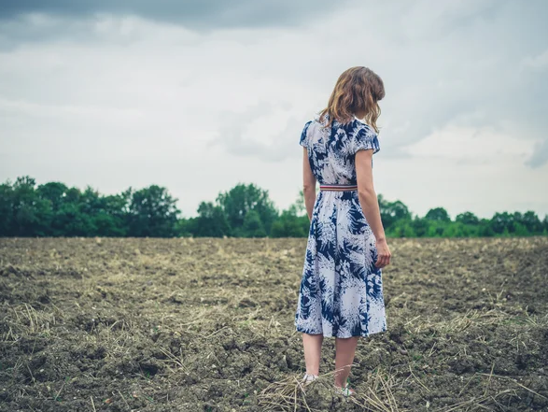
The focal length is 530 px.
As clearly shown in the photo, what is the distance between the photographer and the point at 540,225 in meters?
34.7

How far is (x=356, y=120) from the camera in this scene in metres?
3.65

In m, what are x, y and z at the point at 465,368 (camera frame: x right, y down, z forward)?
(1.71, 1.45, 4.69)

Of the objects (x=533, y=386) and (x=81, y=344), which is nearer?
(x=533, y=386)

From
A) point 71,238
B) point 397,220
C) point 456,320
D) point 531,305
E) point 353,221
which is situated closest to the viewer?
point 353,221

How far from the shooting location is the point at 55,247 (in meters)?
16.0

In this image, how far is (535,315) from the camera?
22.5 feet

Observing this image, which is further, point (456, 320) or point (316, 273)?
point (456, 320)

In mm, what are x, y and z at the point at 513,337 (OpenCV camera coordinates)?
(2461, 1350, 5385)

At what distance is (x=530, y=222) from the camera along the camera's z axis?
35.1 metres

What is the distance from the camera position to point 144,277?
31.7 feet

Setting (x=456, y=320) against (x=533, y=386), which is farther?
(x=456, y=320)

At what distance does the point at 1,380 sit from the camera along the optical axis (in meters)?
4.62

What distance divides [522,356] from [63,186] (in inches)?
1541

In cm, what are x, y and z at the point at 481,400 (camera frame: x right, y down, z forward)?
(157, 147, 397)

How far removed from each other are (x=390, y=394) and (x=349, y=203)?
1.59 m

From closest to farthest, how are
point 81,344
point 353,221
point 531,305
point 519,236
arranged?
point 353,221, point 81,344, point 531,305, point 519,236

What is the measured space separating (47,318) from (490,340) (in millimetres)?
5020

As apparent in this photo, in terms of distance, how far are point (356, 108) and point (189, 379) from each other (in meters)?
2.60

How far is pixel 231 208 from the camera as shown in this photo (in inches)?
2181

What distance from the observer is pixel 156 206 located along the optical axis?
38.0 meters

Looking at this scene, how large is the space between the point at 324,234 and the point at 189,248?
502 inches

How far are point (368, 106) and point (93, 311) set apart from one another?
15.5 feet
